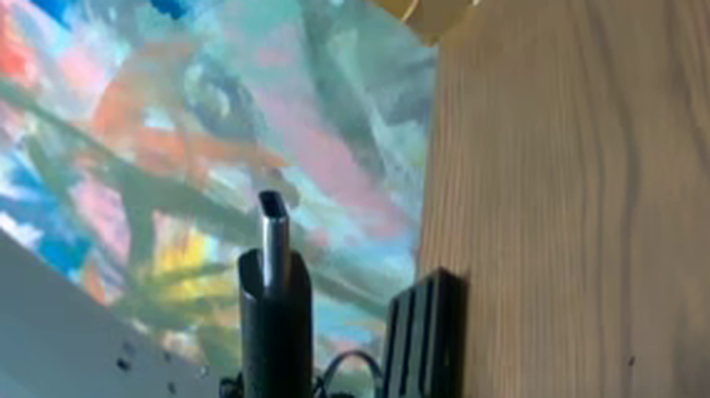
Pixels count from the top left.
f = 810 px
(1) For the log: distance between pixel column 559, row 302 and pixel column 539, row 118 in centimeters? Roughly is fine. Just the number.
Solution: 17
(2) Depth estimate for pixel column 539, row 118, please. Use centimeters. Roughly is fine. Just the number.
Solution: 62
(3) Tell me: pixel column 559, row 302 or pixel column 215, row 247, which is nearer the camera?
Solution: pixel column 559, row 302
